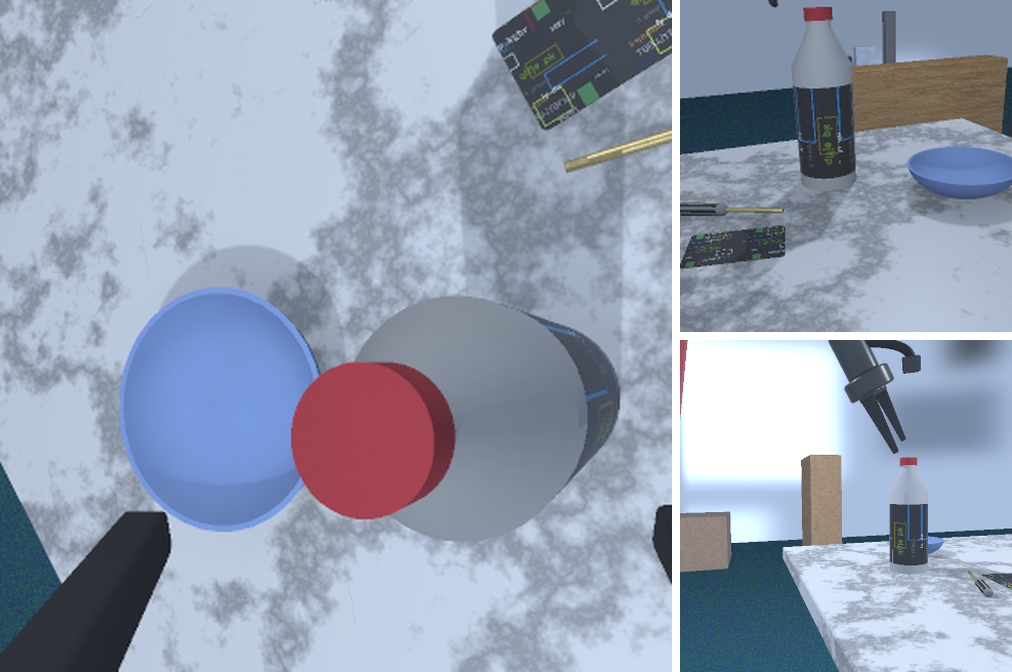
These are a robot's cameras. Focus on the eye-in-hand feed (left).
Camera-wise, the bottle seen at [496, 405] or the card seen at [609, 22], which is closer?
Going with the bottle.
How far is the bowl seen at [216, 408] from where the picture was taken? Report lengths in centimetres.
I'd say 38.1cm.
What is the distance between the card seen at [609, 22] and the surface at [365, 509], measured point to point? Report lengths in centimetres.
I get 26.3cm.
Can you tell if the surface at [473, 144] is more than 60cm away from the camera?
No
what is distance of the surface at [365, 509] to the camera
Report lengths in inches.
About 5.2in.
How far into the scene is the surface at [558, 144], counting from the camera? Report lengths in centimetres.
Its depth is about 30.9cm.
